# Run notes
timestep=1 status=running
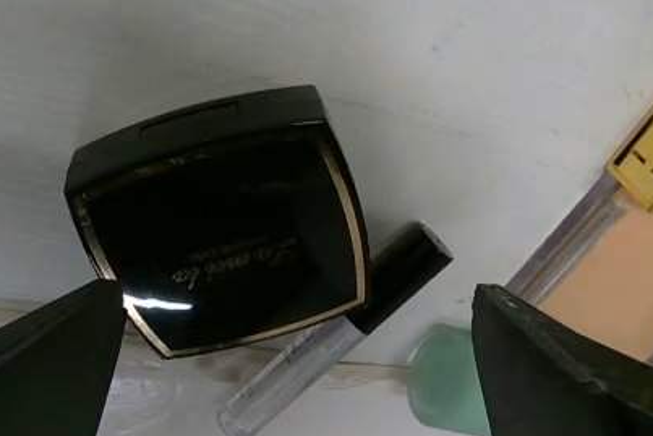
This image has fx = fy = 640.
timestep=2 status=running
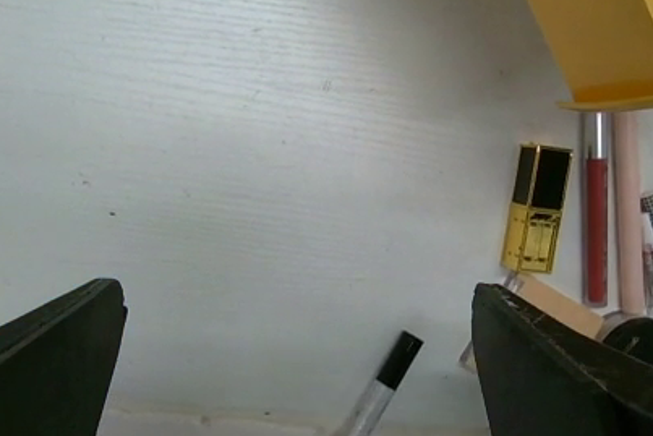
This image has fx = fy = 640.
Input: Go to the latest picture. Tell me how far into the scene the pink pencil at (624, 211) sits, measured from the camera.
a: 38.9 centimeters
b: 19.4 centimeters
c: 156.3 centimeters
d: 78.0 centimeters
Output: a
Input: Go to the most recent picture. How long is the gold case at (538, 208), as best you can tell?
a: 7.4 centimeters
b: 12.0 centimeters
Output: a
